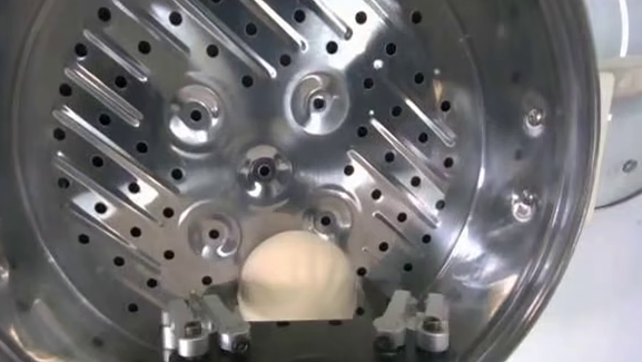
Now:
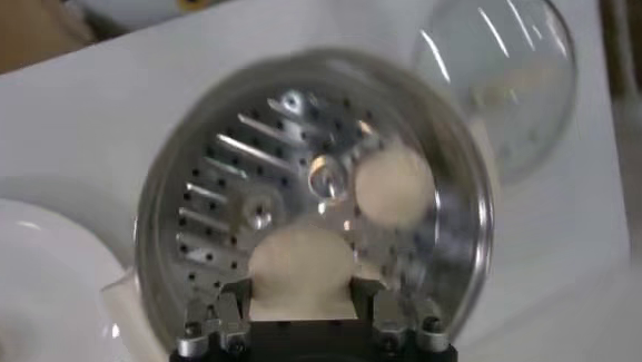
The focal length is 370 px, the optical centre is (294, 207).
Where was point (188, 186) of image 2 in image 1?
[86, 40]
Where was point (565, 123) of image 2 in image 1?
out of view
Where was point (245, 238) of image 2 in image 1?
[160, 154]
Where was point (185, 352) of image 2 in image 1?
on the gripper
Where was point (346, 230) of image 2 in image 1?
[324, 190]
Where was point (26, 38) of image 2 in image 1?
out of view
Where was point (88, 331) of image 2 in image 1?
out of view
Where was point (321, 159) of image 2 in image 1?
[315, 66]
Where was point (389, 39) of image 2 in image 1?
out of view
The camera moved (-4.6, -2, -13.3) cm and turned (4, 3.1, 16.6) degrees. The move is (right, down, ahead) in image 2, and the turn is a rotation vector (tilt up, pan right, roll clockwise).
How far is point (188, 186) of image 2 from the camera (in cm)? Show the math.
Same point in image 1: (86, 40)
Lens distortion: small
Corrected for the turn = (86, 40) rotated by (-4, -3.1, -16.6) degrees = (28, 134)
Parallax in x = 28 - 188 = -160 px
Pixels from centre = 28 - 294 = -266 px
Depth = (focal length × move right - pixels from centre × move ahead) / parallax = (370 × (-4.6) - (-266) × (-13.3)) / (-160) = (-1702 - 3537.8) / (-160) = -5239.8 / (-160) = 32.7 cm
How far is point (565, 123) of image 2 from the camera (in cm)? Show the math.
Same point in image 1: out of view, so can't triangulate
Depth ≈ 56.7 cm
